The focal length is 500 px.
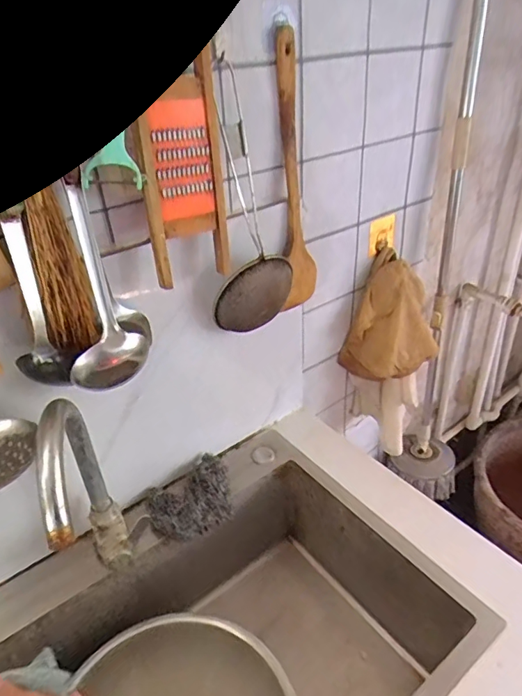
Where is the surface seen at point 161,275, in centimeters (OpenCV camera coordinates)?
(-11.5, -8.4, 58.3)

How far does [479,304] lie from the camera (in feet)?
3.75

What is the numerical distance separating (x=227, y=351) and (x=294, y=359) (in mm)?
127

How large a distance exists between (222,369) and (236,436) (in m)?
0.14

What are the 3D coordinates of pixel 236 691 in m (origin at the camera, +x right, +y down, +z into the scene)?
(-0.038, 0.529, 0.775)

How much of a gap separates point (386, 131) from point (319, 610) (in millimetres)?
759

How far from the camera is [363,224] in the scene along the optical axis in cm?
82.8

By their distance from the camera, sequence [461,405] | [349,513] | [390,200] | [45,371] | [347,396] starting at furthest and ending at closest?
[461,405] → [347,396] → [390,200] → [349,513] → [45,371]

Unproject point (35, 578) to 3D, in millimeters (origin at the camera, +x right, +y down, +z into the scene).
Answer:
(-307, 313, 684)

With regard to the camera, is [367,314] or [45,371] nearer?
[45,371]

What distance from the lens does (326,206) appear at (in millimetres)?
753

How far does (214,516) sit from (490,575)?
38.0cm

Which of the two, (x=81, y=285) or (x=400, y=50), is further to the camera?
(x=400, y=50)

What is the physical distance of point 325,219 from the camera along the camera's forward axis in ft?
2.52

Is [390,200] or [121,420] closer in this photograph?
[121,420]

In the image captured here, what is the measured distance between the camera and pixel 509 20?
77.4 centimetres

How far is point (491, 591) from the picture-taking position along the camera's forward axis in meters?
0.64

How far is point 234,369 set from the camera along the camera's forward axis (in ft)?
2.80

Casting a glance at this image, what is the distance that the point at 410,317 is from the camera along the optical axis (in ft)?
2.91

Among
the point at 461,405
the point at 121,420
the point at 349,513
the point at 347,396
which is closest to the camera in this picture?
the point at 121,420

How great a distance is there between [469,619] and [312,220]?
0.57 metres

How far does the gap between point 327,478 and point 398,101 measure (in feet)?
1.90

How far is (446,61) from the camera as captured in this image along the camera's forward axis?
2.440 feet
